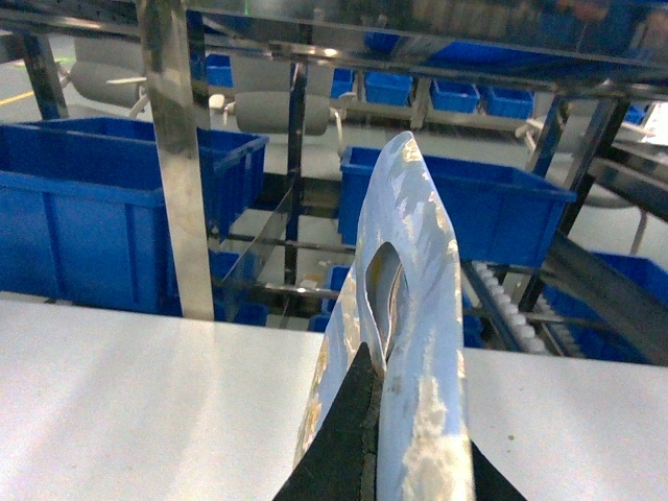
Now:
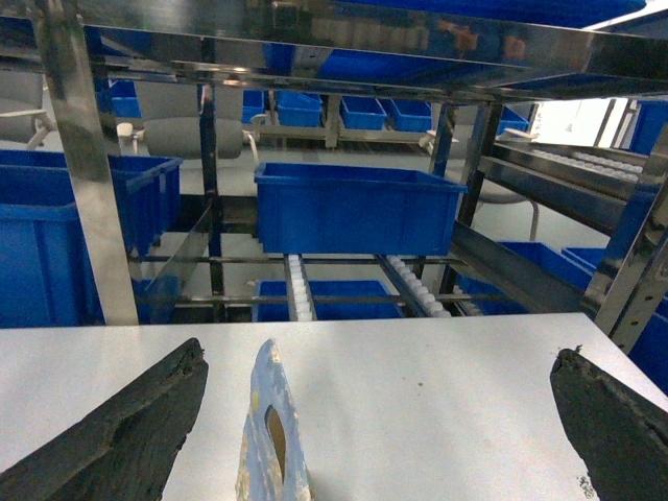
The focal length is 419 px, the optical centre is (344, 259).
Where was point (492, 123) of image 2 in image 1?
[614, 122]
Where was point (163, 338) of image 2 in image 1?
[236, 339]
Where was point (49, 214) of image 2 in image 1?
[139, 198]
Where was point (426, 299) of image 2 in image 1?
[516, 320]
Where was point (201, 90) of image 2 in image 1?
[295, 66]
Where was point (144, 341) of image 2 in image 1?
[217, 341]
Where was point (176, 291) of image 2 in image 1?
[252, 276]
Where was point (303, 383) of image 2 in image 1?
hidden
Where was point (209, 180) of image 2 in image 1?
[293, 158]
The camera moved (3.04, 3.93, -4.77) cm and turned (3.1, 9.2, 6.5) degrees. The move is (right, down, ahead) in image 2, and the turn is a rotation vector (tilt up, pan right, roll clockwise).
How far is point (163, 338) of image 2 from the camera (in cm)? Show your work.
In image 1: (236, 339)
Lens distortion: small
Corrected for the turn = (236, 339) rotated by (-3.1, -9.2, -6.5) degrees = (171, 385)
Disparity in y = 385 − 338 = 47 px
Pixels from centre = 385 − 259 = 126 px
Depth = (focal length × move down − pixels from centre × move ahead) / disparity = (419 × 3.93 − 126 × (-4.77)) / 47 = (1646.67 − (-601.02)) / 47 = 2247.69 / 47 = 47.8 cm
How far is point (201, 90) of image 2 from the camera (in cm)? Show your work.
In image 1: (295, 66)
Lens distortion: small
Corrected for the turn = (295, 66) rotated by (-3.1, -9.2, -6.5) degrees = (206, 97)
Disparity in y = 97 − 90 = 7 px, too small to triangulate
Estimated depth ≈ 102.1 cm
